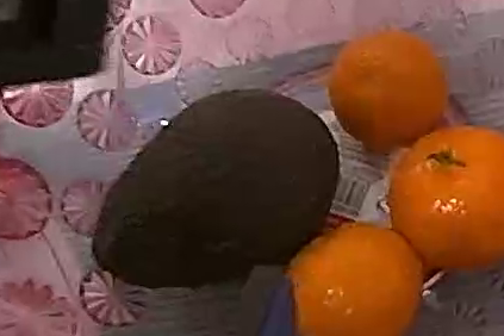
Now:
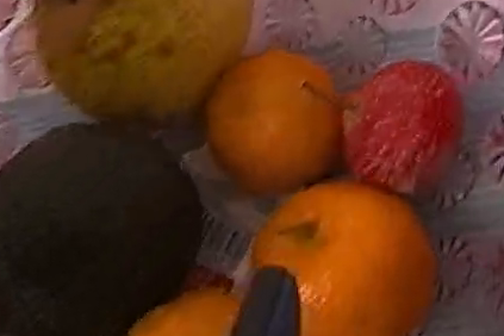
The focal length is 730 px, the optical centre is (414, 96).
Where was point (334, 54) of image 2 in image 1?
[421, 32]
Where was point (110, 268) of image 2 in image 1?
[275, 207]
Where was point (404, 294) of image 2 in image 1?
out of view
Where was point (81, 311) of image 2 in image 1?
[246, 249]
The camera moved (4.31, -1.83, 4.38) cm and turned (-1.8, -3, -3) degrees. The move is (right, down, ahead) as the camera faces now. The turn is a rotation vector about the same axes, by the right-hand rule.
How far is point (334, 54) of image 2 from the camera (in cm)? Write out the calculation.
In image 1: (421, 32)
Lens distortion: small
Corrected for the turn = (421, 32) rotated by (1.8, 3, 3) degrees = (463, 10)
Shift in x = 463 - 334 = 129 px
Pixels from centre = 463 - 414 = 49 px
Depth = (focal length · move right - pixels from centre · move ahead) / shift = (730 · 4.31 - 49 · 4.38) / 129 = (3146.3 - 214.62) / 129 = 2931.68 / 129 = 22.7 cm
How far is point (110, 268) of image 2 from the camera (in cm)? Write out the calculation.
In image 1: (275, 207)
Lens distortion: too large to triangulate
Depth by eye ≈ 16.2 cm
